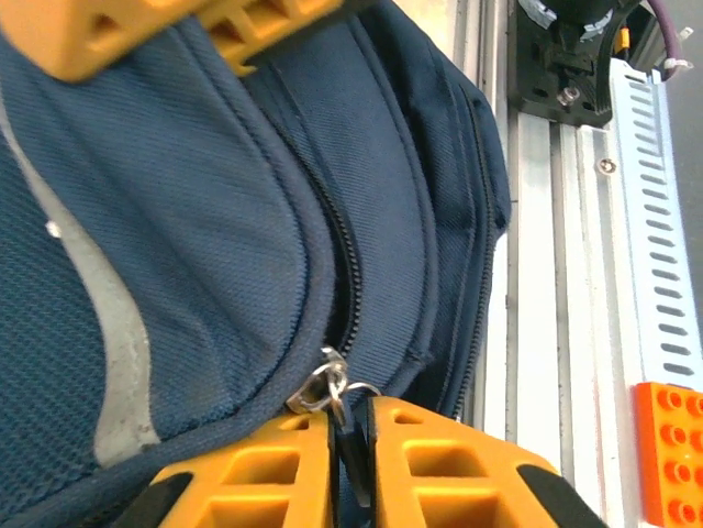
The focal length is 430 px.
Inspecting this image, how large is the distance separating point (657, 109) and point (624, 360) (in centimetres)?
18.9

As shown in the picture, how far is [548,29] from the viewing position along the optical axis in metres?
0.285

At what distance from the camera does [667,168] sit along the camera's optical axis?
0.282m

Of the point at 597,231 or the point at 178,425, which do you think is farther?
the point at 597,231

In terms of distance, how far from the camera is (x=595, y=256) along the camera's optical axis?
0.247 m

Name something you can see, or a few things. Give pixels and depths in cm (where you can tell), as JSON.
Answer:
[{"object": "grey strip", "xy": [122, 342]}, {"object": "orange block", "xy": [670, 441], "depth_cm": 20.5}]

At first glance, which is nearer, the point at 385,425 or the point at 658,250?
the point at 385,425

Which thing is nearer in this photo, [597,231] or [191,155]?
[191,155]

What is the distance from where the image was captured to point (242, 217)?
0.074 metres

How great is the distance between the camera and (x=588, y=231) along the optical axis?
0.253 meters

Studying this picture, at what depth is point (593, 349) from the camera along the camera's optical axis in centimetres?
22.7

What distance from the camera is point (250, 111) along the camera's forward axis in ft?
0.239

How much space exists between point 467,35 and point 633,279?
190 millimetres

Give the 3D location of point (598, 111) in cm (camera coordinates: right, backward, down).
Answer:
(16.0, -27.2, -9.7)

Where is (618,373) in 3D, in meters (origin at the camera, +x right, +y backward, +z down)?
(0.142, -0.224, 0.057)

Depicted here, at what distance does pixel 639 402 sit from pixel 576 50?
22.1cm

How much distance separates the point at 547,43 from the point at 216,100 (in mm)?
290

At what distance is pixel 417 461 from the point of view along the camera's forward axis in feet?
0.235
